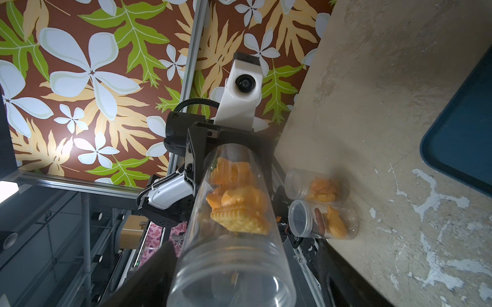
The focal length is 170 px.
Relative to the end effector, the jar near (318,220) falls on the right.
Measured along the approach axis, the fingertips are short of the jar near (318,220) by 186 millimetres.
